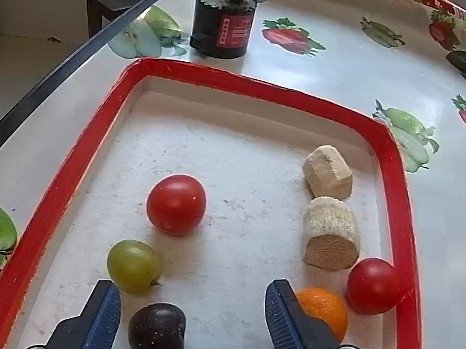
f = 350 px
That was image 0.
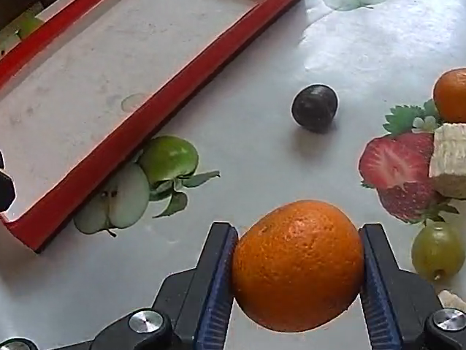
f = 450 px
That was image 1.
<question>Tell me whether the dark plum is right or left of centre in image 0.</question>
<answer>Left.</answer>
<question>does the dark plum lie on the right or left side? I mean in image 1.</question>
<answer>Right.</answer>
